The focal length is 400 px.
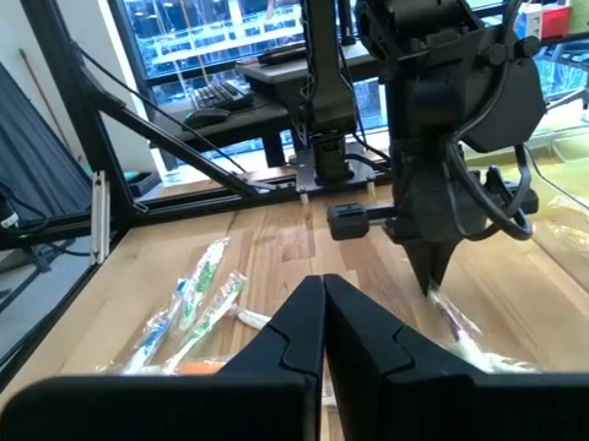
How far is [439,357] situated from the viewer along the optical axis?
0.062 metres

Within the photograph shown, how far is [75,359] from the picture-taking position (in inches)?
15.75

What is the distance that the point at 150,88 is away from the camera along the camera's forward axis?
350.3 centimetres

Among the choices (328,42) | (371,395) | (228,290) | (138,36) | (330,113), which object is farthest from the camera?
(138,36)

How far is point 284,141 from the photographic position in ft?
3.333

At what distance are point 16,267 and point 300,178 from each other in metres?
2.678

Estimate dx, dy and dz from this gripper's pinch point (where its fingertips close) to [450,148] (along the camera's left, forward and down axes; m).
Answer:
(-0.095, 0.157, -0.066)

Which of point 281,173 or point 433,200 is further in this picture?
point 281,173

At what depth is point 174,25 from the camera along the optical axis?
129.80 inches

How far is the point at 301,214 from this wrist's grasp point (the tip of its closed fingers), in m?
0.493

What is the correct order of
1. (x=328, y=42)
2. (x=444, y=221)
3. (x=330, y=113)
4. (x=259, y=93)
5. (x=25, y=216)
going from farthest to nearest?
(x=259, y=93) → (x=25, y=216) → (x=330, y=113) → (x=328, y=42) → (x=444, y=221)

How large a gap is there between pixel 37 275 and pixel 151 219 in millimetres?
2240

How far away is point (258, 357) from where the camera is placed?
62mm

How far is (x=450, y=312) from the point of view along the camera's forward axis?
1.187ft

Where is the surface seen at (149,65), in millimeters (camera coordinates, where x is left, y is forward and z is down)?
(1267, 3429, -1353)

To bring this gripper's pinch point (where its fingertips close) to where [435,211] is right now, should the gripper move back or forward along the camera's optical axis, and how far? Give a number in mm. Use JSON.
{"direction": "forward", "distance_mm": 191}

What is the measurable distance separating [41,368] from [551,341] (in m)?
0.470

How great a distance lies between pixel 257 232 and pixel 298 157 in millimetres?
241

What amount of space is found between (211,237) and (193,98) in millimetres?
869

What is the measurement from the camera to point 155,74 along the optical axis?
3.454 m

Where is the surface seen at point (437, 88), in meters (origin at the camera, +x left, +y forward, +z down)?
(-0.096, 0.266, -0.088)

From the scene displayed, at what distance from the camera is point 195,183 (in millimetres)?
766

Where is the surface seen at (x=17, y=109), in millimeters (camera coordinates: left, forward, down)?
(1826, 2576, -733)

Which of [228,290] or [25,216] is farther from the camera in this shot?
[25,216]

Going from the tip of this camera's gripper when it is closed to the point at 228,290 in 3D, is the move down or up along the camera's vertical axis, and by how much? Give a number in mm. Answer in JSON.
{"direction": "down", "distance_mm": 62}

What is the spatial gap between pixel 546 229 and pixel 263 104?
0.774m

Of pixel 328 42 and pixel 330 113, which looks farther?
pixel 330 113
